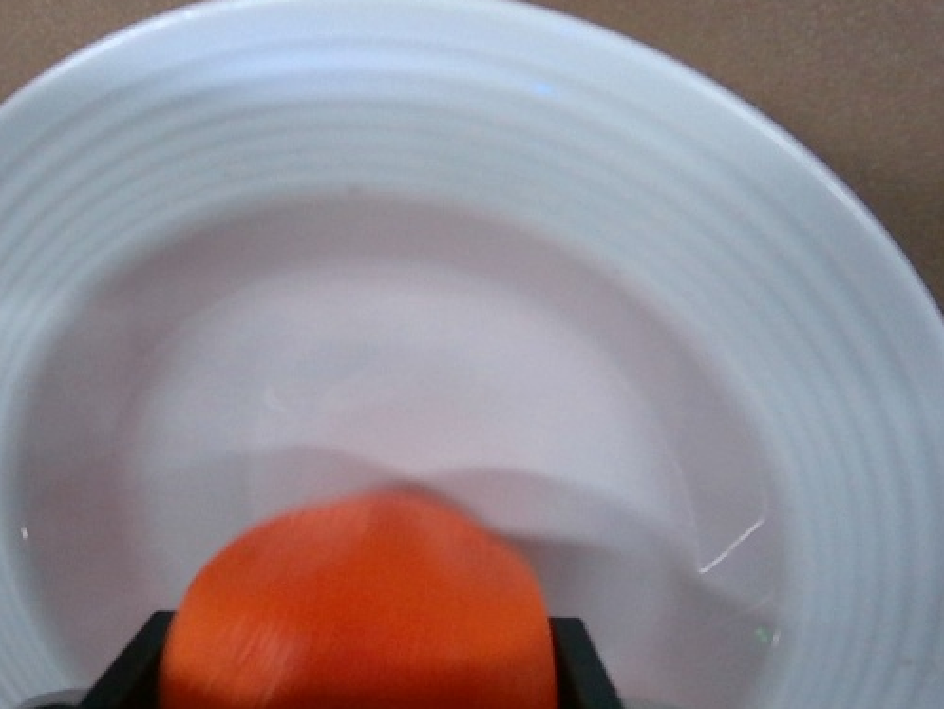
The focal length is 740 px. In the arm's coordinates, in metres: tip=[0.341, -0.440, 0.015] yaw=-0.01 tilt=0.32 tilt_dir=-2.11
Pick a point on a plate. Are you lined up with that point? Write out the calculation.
Plate: at (865, 402)
Spot straight below the gripper: (386, 611)
Offset right in the image ≈ 0.087 m
Offset up in the image ≈ 0.071 m
Image right, in the arm's axes = (cos(yaw), sin(yaw)) = (cos(-0.01), sin(-0.01)) = (1.000, -0.010)
Image up, in the arm's axes = (-sin(yaw), cos(yaw)) = (0.010, 1.000)
Move = offset right × image right + offset up × image up = 0.087 × (1.000, -0.010) + 0.071 × (0.010, 1.000) = (0.088, 0.070) m
New position = tip + move = (0.341, -0.440) + (0.088, 0.070) = (0.429, -0.370) m
Length of the move = √(0.088² + 0.070²) = 0.112 m
Lined up (within 0.02 m)? 0.112 ≥ 0.02, so no
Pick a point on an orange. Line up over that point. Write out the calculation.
Orange: at (359, 658)
Spot straight below the gripper: (386, 611)
Offset right in the image ≈ 0.009 m (as if seen from straight overhead; perspective puts the point's pixel left of the landing spot)
Offset up in the image ≈ 0.037 m (as if seen from straight overhead; perspective puts the point's pixel below the landing spot)
Image right, in the arm's axes = (cos(yaw), sin(yaw)) = (cos(-0.01), sin(-0.01)) = (1.000, -0.010)
Image up, in the arm's axes = (-sin(yaw), cos(yaw)) = (0.010, 1.000)
Move = offset right × image right + offset up × image up = 0.009 × (1.000, -0.010) + 0.037 × (0.010, 1.000) = (0.009, 0.037) m
New position = tip + move = (0.341, -0.440) + (0.009, 0.037) = (0.350, -0.403) m
Length of the move = √(0.009² + 0.037²) = 0.038 m
Lined up to begin with (within 0.02 m)? 0.038 ≥ 0.02, so no
